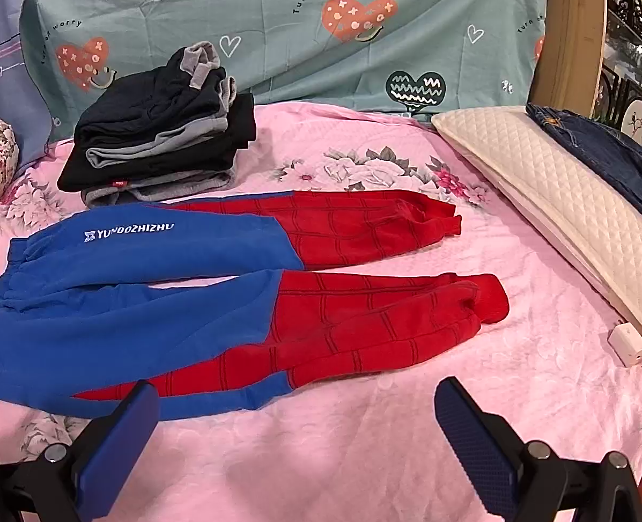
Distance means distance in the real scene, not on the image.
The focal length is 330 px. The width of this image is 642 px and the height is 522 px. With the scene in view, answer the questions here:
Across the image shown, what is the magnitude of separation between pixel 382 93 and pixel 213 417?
2.387 feet

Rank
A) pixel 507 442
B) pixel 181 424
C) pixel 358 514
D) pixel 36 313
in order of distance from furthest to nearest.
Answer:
pixel 36 313 → pixel 181 424 → pixel 358 514 → pixel 507 442

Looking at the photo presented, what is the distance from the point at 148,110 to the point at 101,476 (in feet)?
1.383

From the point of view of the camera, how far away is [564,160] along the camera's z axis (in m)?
0.431

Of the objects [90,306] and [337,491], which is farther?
[90,306]

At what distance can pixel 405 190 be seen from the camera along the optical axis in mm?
498

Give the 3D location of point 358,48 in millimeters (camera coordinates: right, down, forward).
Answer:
(86, -456, 596)

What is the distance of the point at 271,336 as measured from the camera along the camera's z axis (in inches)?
11.19

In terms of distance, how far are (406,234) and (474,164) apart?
0.305 meters

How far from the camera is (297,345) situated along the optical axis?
0.829 feet

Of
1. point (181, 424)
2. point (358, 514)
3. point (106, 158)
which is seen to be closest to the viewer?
point (358, 514)

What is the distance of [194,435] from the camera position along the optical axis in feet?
0.676

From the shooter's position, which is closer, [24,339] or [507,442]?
[507,442]

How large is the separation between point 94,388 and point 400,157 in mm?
565

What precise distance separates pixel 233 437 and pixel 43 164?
71.2 centimetres

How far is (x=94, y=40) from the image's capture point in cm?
44.7

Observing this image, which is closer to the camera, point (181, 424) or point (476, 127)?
point (181, 424)

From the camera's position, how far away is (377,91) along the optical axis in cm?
68.5

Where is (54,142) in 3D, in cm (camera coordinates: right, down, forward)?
(-59.9, -29.0, 53.3)

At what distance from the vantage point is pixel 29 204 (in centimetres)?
43.6

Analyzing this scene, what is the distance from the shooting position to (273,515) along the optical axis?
0.161m

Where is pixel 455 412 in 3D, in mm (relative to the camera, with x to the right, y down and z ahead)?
(45, 48, 93)

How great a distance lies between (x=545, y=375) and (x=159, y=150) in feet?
1.695
